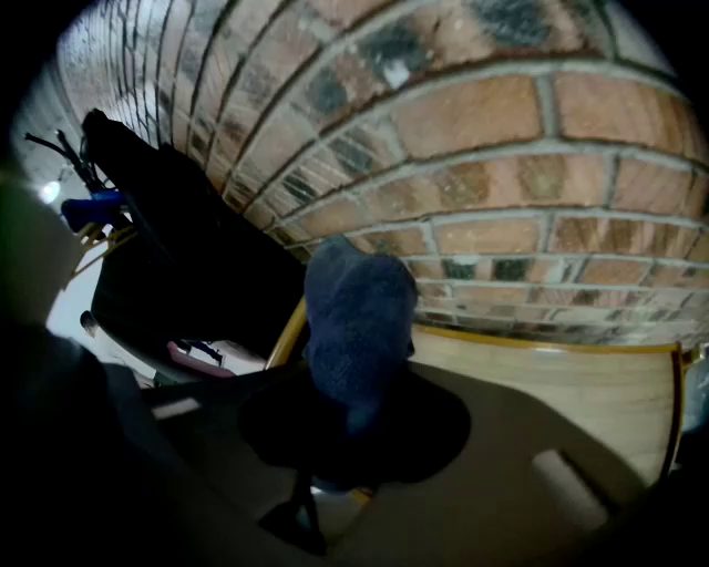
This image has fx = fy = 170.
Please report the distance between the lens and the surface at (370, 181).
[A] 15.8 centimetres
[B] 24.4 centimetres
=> A
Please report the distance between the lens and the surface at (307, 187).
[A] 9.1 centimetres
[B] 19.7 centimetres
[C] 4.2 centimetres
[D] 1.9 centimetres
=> B
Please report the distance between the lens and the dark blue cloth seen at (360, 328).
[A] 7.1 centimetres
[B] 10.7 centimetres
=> A
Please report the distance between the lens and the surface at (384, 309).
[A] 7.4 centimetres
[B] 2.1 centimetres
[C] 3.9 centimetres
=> A
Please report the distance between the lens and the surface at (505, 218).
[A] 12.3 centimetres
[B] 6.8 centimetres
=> A
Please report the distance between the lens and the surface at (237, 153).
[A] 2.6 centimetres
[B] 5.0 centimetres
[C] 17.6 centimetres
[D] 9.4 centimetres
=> C
